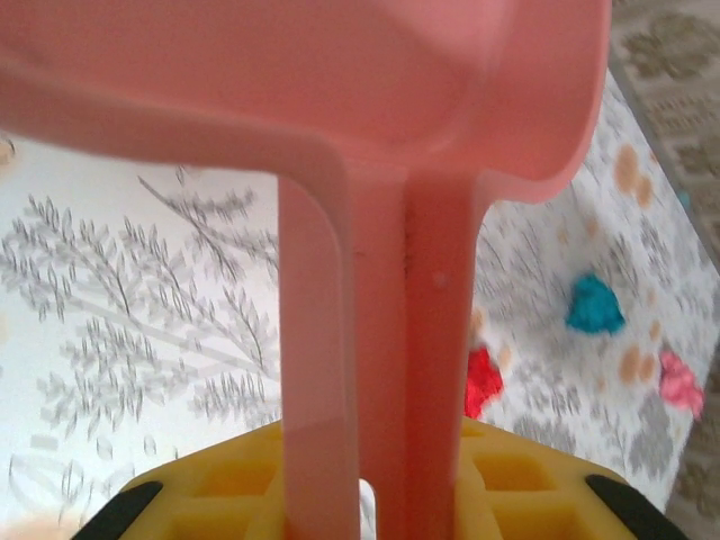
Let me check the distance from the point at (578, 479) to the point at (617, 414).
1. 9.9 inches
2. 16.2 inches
2
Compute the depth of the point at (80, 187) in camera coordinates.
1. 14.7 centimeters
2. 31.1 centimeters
1
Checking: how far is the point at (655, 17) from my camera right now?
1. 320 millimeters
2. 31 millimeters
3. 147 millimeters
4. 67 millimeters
1
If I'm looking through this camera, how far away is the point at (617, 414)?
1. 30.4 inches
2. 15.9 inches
2
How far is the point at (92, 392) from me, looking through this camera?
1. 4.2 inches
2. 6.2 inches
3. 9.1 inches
2
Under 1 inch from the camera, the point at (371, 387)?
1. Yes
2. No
2
